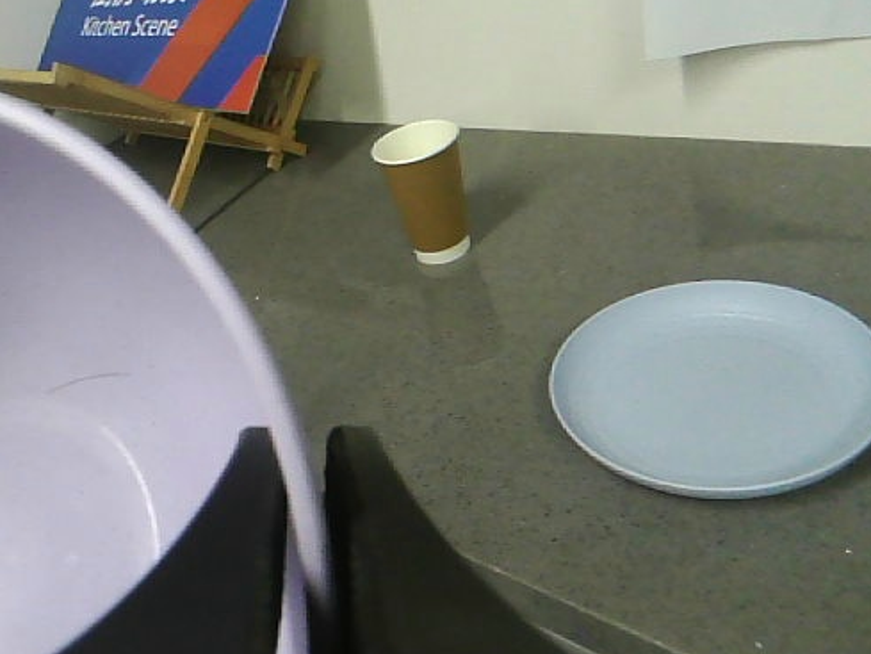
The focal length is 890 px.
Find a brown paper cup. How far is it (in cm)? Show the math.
Position in the image: (428, 193)
Opposite edges: (413, 123), (427, 265)
Span in the image = √((427 − 413)² + (265 − 123)²) = 143 px
Actual span ≈ 15.1 cm
Depth = focal length × actual span / span in the image = 890 × 15.1 / 143 = 94.0 cm
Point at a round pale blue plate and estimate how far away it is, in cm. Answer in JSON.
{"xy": [722, 389], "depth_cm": 66.1}
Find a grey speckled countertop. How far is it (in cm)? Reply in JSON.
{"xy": [455, 389], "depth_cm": 76.2}
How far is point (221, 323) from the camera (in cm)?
14.3
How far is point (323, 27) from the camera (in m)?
1.278
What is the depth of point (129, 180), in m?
0.122
